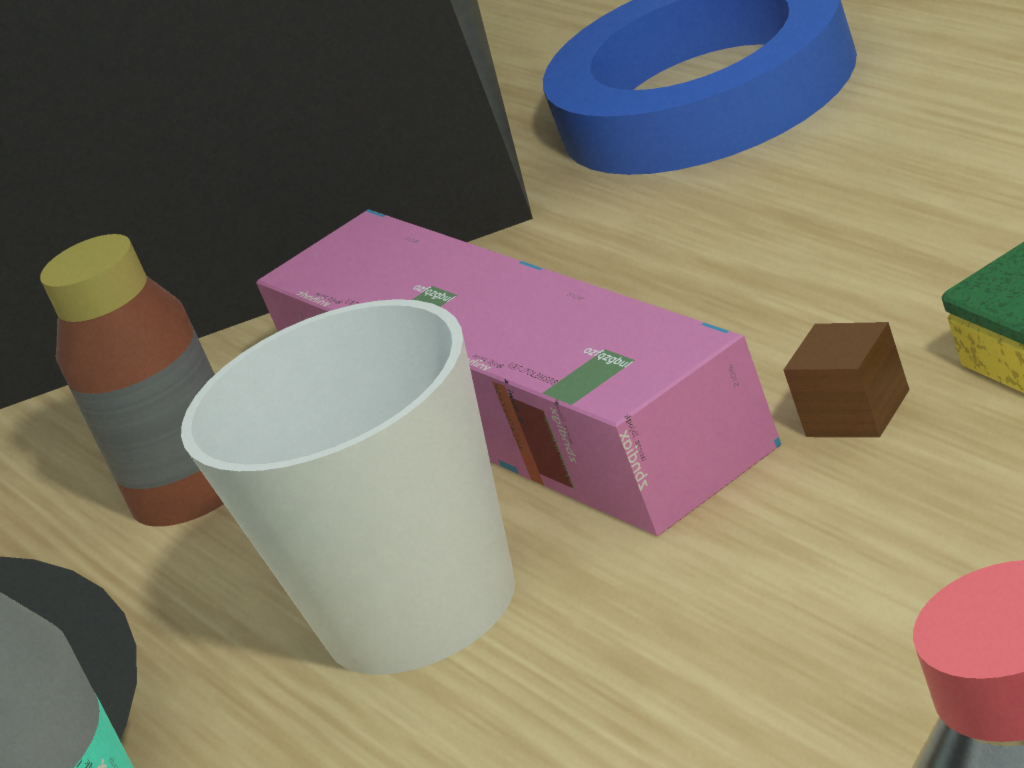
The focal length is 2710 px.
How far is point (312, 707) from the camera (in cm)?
74.9
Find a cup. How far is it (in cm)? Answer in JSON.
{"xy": [371, 502], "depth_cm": 71.1}
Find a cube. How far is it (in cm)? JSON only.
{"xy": [847, 379], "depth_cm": 76.1}
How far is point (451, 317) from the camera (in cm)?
74.2
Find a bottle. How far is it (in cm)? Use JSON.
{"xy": [131, 375], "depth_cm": 83.6}
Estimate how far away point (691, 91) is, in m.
0.952
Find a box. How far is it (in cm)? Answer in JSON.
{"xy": [559, 367], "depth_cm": 78.2}
